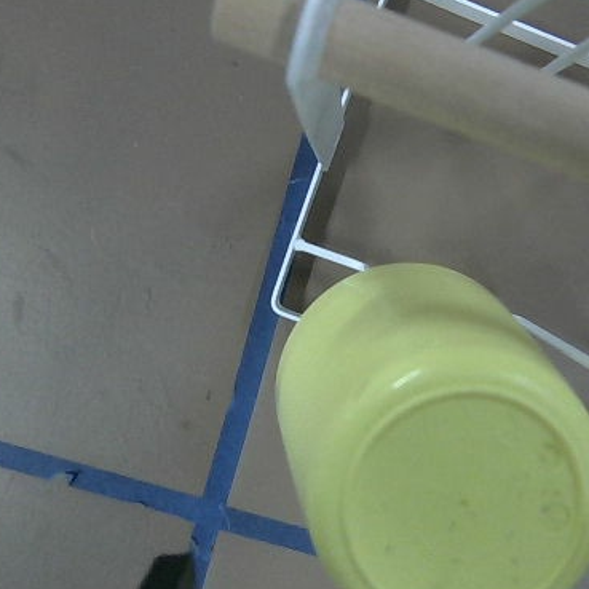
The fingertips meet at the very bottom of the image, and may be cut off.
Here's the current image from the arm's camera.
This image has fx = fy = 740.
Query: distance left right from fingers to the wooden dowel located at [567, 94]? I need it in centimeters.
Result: 1.9 to the right
